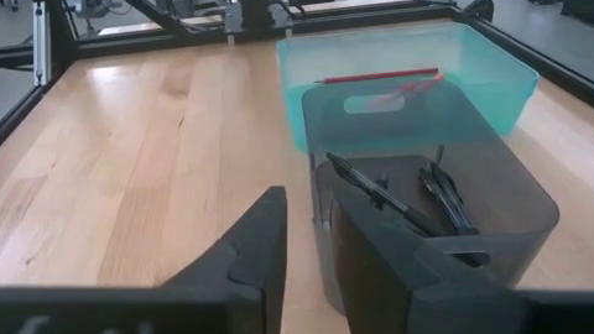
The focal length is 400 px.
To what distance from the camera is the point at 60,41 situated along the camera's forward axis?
69.0cm

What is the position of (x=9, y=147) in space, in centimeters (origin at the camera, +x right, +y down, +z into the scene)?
(-35.9, -2.3, 47.6)

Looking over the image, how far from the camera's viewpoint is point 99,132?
49.4 cm

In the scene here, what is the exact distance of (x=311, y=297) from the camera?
0.29m

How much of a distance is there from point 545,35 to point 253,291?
3.69 meters

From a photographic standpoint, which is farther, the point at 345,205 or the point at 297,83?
the point at 297,83

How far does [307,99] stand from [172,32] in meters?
0.45

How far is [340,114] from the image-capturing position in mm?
396

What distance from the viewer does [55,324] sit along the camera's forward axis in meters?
0.03

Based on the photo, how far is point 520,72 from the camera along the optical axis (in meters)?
0.43

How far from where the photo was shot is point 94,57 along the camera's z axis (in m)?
0.72

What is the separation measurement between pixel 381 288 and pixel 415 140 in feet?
1.21

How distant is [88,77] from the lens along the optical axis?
0.65 metres

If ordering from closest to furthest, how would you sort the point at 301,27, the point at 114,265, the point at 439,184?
1. the point at 114,265
2. the point at 439,184
3. the point at 301,27

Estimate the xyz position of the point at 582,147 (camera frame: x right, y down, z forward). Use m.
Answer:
(0.284, -0.020, 0.411)

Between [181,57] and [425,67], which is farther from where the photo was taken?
[181,57]

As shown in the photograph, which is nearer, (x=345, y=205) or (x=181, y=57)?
(x=345, y=205)

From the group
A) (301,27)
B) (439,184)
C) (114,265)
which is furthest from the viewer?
(301,27)

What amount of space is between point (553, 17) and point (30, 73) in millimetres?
3861

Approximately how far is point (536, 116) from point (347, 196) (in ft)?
1.50

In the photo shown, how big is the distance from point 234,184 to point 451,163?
209 millimetres

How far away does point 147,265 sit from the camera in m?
0.32

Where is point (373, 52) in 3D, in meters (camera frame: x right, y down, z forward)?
(0.105, -0.160, 0.556)
